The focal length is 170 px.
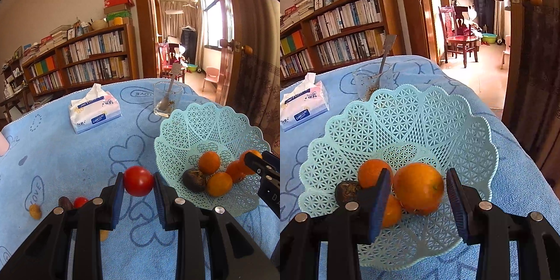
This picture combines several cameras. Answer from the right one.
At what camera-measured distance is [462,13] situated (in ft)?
7.371

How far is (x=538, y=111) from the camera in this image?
2.667 ft

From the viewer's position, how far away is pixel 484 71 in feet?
7.357

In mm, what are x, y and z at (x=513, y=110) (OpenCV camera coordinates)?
(381, -115, 628)

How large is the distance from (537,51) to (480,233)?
3.116ft

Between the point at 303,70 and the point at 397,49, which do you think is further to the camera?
the point at 303,70

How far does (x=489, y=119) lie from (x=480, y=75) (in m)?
2.243

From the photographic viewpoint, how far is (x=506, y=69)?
7.380 feet

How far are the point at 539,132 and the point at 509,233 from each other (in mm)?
1039

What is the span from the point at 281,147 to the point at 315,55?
4.723 ft

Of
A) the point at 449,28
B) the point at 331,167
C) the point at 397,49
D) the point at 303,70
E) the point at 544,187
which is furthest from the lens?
the point at 449,28

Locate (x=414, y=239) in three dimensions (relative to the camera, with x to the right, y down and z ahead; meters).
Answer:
(-0.004, 0.089, 0.137)

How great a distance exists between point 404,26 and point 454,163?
1292mm

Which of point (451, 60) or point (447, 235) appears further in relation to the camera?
point (451, 60)

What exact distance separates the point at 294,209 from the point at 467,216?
0.234 metres

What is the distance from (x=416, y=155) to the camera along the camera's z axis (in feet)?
0.723

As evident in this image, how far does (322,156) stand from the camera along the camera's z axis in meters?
0.202

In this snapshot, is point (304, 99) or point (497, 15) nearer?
point (304, 99)

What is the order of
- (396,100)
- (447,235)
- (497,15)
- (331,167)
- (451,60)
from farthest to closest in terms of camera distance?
(497,15), (451,60), (396,100), (331,167), (447,235)

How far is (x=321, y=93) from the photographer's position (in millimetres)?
325

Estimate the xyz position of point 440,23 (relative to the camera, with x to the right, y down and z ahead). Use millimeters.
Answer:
(311, -1695, 2124)

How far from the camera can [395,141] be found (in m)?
0.242

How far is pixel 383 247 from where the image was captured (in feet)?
0.433
